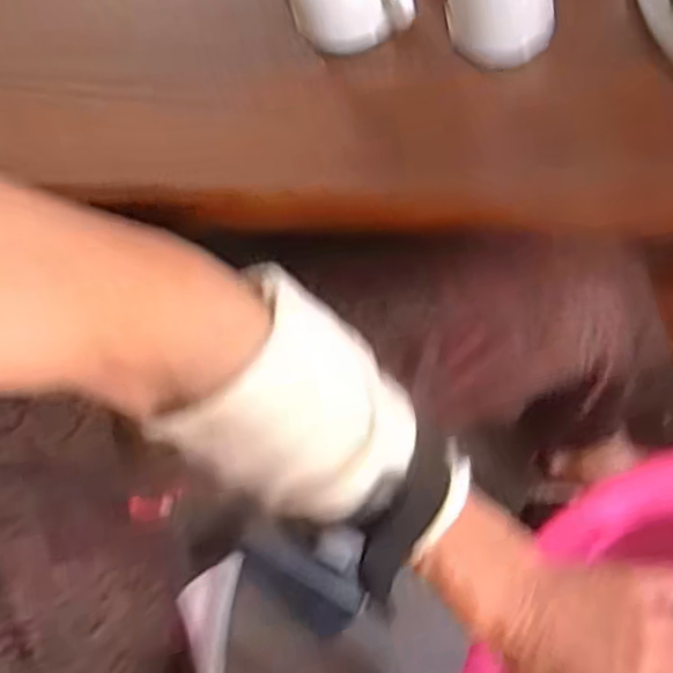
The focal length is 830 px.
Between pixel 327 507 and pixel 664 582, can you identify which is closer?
pixel 327 507

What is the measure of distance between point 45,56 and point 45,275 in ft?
0.82

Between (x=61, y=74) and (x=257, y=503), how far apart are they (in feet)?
0.84

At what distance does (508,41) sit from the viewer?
0.39 meters

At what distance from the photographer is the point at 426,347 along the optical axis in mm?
416

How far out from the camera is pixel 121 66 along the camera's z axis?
0.46 metres

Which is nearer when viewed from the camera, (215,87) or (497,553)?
(497,553)

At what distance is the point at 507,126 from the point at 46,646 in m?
0.31

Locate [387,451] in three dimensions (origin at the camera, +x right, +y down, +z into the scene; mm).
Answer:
(24, 47, 347)

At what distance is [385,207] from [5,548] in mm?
222

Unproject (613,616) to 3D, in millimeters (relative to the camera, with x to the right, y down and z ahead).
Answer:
(141, 141, 401)

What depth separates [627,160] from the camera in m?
0.40

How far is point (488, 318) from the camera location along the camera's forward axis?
0.41 m

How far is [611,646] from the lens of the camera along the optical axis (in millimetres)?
394

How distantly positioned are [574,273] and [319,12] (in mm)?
178

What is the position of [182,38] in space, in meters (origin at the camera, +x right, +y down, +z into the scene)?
(-0.076, -0.158, 0.458)

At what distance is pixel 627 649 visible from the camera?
394mm

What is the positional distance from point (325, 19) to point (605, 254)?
0.593ft

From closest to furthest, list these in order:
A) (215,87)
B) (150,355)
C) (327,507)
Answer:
(150,355), (327,507), (215,87)

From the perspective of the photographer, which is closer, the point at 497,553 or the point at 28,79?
the point at 497,553

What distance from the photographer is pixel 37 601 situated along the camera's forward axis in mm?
371

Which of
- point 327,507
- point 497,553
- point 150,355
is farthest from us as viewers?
point 497,553

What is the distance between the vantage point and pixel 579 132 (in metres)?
0.40
